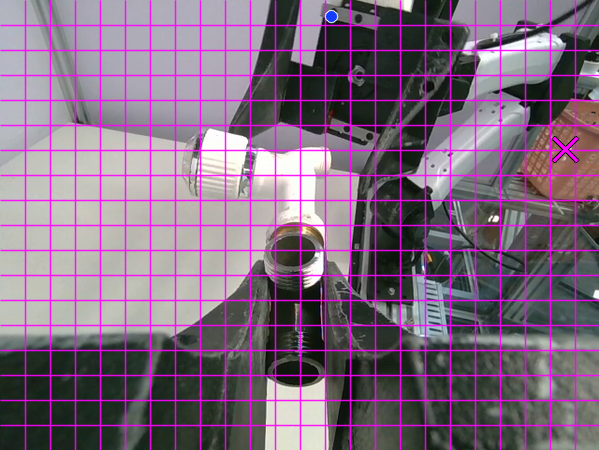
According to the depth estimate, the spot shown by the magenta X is 73.5 centimetres from the camera.
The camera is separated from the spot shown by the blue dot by 26.7 centimetres.
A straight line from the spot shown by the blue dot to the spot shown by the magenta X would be 69.7 centimetres long.
